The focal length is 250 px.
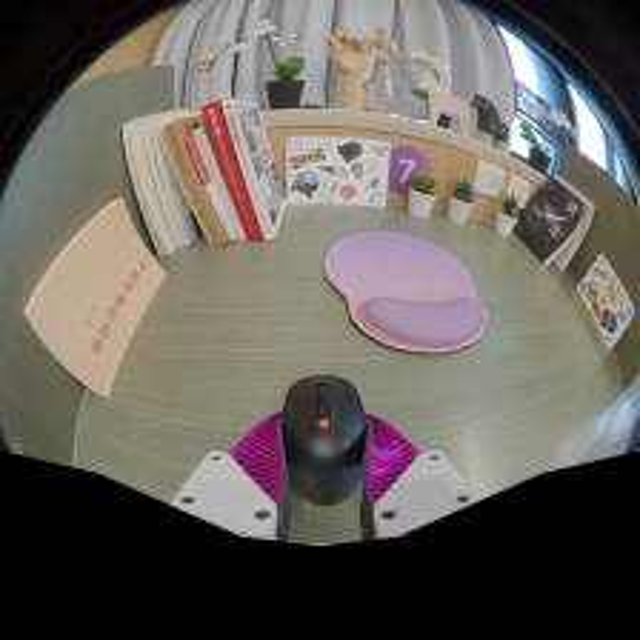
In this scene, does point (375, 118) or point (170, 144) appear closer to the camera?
point (170, 144)

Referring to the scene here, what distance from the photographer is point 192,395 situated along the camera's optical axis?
21.3 cm

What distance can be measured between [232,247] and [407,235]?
299 millimetres

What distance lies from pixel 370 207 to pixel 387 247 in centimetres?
17.2

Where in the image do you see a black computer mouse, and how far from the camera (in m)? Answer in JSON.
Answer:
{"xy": [324, 432], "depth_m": 0.115}

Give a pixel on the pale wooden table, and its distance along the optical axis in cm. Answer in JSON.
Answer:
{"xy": [230, 358], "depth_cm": 24.4}

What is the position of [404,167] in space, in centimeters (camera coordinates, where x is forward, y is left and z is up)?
(44.3, -18.0, 32.7)

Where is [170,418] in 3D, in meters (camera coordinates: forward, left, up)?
(0.194, 0.145, -0.096)

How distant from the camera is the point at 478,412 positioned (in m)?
0.201

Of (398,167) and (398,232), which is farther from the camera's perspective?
(398,167)

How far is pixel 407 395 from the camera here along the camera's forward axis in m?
0.220

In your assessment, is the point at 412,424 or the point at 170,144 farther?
the point at 170,144

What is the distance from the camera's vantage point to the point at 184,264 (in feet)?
1.155

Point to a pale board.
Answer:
(95, 290)

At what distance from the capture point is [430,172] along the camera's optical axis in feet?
1.465

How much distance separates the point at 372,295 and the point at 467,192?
1.248 ft

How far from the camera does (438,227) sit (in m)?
0.455

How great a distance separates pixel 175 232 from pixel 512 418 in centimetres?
55.3

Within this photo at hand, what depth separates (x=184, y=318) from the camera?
0.911 feet

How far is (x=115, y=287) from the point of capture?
233 mm
